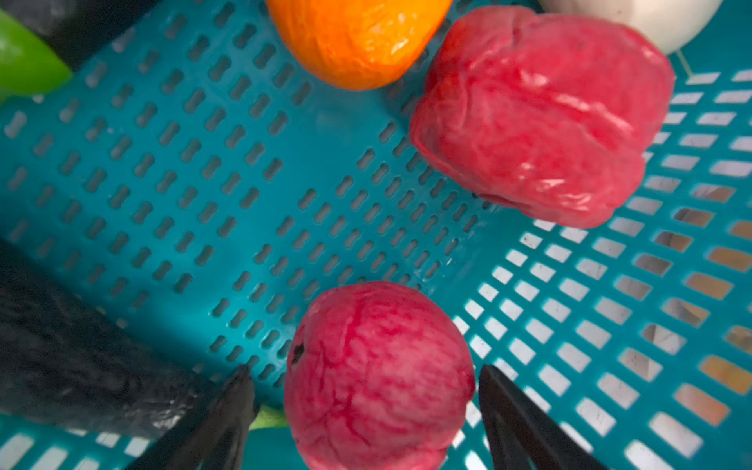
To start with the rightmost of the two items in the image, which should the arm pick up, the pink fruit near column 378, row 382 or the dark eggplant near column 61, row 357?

the pink fruit

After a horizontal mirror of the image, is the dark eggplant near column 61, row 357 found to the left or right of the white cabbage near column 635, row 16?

right

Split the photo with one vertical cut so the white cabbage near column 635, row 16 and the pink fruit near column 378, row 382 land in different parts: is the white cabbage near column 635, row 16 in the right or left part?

right

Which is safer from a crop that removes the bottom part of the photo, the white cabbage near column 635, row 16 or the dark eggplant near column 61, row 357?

the white cabbage

